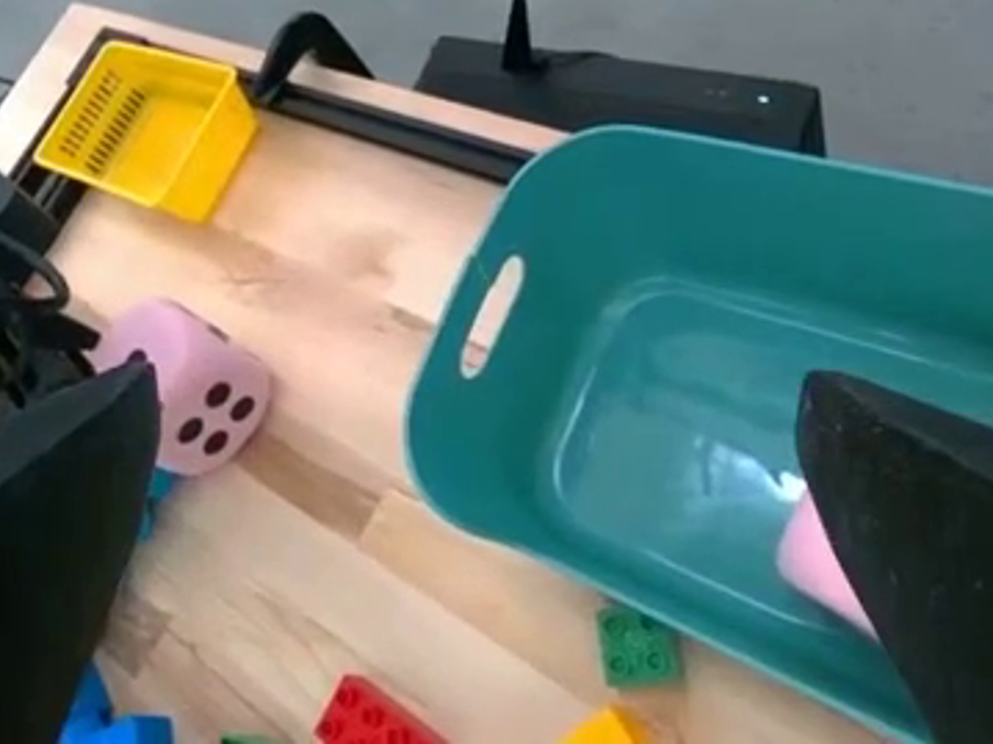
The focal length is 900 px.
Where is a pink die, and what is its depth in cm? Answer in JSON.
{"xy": [211, 372], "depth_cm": 50.9}
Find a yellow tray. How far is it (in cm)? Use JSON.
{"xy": [156, 123], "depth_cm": 72.2}
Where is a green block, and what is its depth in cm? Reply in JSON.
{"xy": [640, 645], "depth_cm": 40.0}
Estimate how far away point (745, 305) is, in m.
0.456
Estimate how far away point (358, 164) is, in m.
0.618
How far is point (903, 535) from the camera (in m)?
0.088
